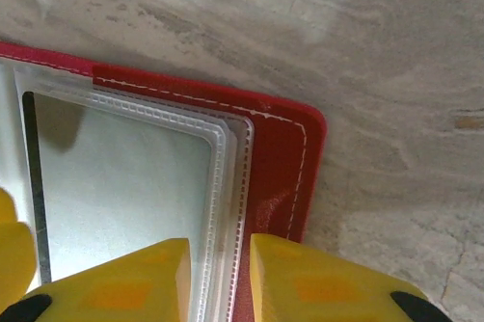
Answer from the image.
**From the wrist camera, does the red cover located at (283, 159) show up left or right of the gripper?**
Right

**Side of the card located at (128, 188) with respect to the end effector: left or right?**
Left

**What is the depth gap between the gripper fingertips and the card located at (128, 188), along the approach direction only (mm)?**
14 mm

